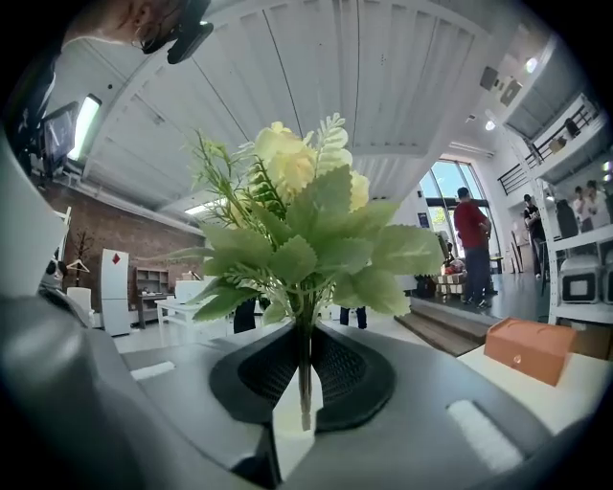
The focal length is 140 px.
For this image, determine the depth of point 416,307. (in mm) 2391 millimetres
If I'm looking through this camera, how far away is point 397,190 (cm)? 281.1 centimetres
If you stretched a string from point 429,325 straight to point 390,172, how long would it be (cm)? 280.4 centimetres
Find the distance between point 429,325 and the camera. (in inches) 62.8 inches
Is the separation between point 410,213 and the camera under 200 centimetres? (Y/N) N
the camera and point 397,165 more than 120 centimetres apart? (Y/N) Y
